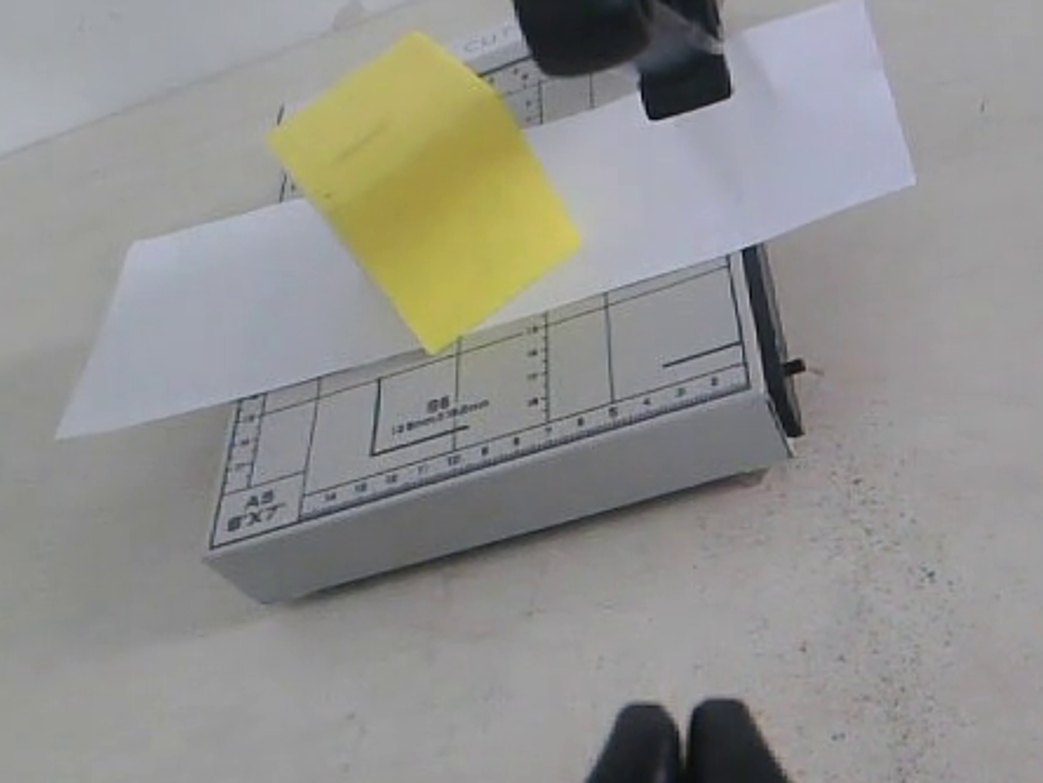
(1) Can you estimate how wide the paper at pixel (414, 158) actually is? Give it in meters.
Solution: 0.061 meters
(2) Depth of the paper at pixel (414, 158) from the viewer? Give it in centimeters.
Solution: 33.1 centimeters
